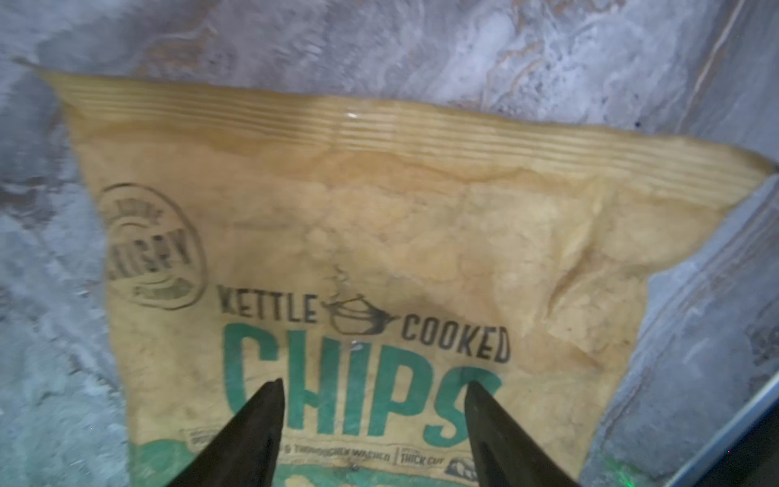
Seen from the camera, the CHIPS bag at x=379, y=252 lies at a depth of ninety-four millimetres.
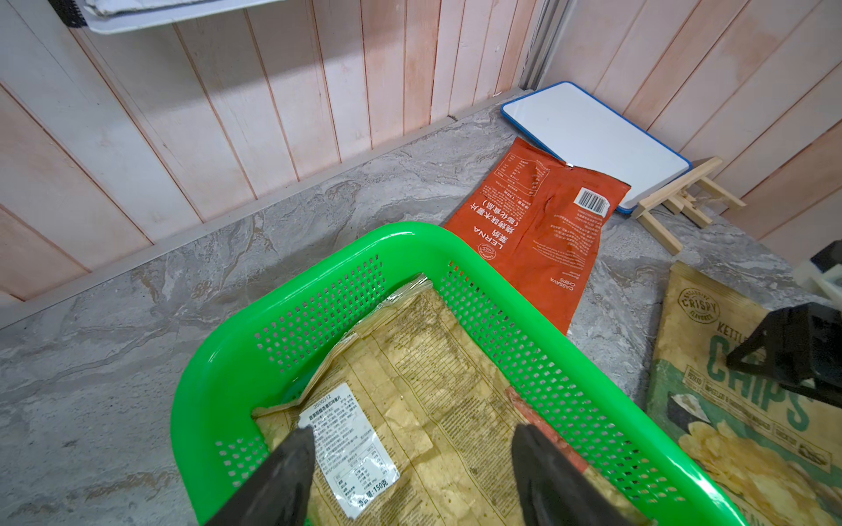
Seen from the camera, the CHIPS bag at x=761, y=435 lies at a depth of three hundred fourteen millimetres.
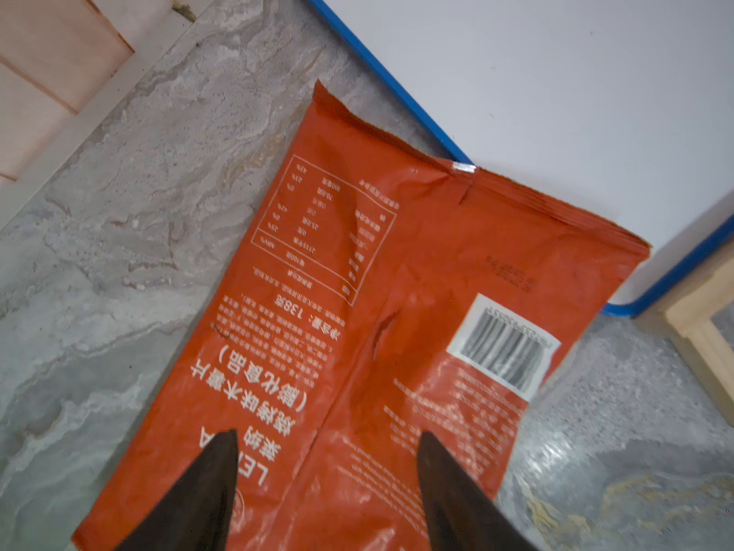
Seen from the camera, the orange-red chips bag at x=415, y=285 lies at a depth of one hundred sixty-four millimetres.
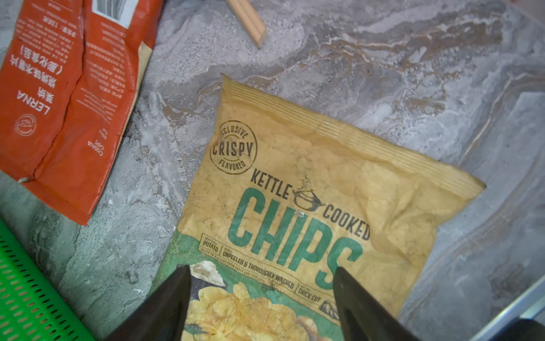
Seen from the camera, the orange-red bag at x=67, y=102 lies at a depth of two hundred twenty-five millimetres.
